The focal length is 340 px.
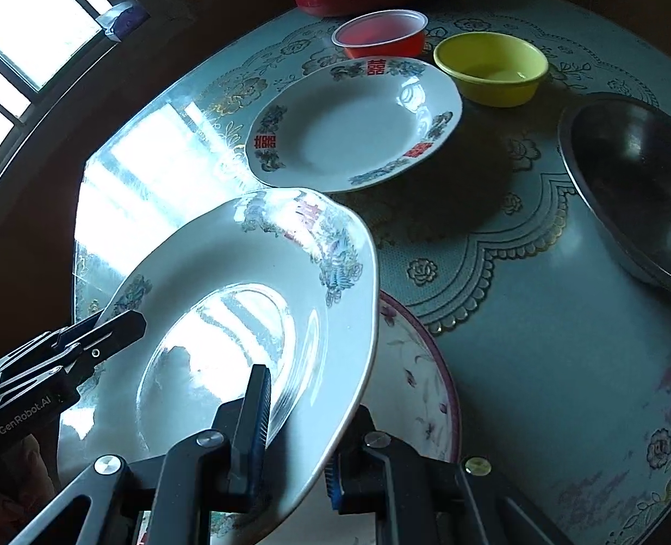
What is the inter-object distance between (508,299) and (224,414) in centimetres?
18.5

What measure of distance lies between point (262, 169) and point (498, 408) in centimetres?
25.7

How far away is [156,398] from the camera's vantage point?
0.166 meters

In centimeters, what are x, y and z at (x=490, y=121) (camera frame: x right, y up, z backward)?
(14.9, 14.1, -26.8)

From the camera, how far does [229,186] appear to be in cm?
34.0

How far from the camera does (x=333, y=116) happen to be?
32.1cm

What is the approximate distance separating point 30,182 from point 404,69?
4.871ft

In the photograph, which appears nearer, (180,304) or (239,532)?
(239,532)

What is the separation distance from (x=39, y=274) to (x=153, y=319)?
167.6 centimetres

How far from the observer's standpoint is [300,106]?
1.059 ft

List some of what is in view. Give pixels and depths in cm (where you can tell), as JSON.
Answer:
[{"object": "steel bowl", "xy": [653, 195]}, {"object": "yellow bowl", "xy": [490, 67], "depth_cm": 29.1}, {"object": "flower-patterned plate", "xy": [424, 385]}, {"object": "smaller matching plate", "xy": [354, 124], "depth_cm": 30.6}, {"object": "red cup", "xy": [381, 35], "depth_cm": 35.5}]

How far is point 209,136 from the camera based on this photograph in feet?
1.355

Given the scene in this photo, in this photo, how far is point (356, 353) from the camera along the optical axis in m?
0.089

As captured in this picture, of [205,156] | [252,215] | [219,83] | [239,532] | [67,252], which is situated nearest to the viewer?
[239,532]

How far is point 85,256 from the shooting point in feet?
1.304

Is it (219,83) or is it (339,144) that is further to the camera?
(219,83)

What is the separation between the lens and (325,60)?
1.365 ft

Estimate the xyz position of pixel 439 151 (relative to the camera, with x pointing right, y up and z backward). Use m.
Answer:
(0.093, 0.105, -0.270)
